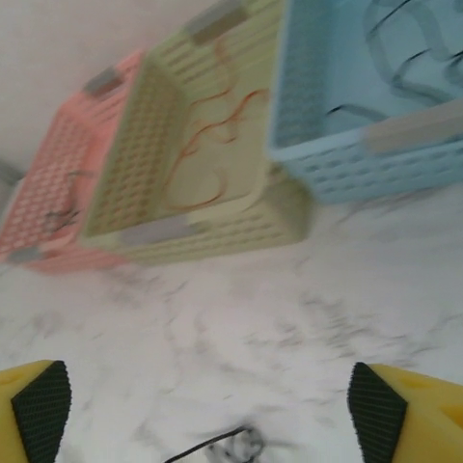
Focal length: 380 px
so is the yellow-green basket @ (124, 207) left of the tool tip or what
yes
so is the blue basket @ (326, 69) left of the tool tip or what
no
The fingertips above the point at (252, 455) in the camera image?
yes
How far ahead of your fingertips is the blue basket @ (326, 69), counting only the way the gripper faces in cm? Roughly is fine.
34
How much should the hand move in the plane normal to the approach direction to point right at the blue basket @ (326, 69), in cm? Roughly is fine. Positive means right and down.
(11, -6)
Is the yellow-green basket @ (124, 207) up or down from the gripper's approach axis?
down
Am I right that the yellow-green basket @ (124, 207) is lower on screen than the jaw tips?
no
